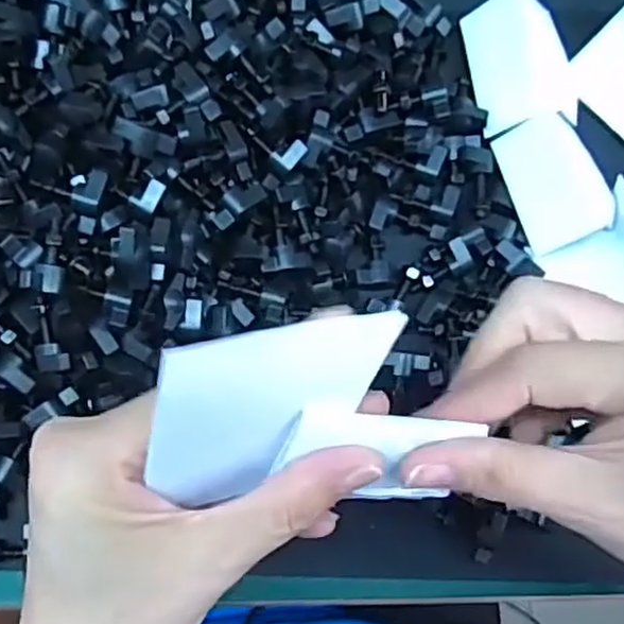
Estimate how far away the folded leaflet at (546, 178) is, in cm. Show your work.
Edges: (523, 122), (580, 240)
Real size ≈ 6.3 cm
Size in pixels = √((580 − 523)² + (240 − 122)²) = 131 px
Focal length ≈ 750 px
Distance = focal length × real size ÷ size in pixels = 750 × 6.3 ÷ 131 = 36.1 cm
